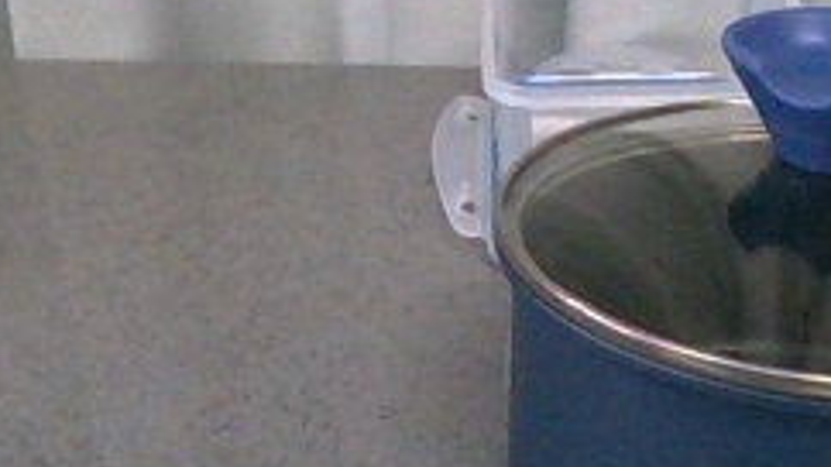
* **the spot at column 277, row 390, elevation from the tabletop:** 0cm
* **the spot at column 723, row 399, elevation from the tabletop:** 8cm
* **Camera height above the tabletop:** 24cm
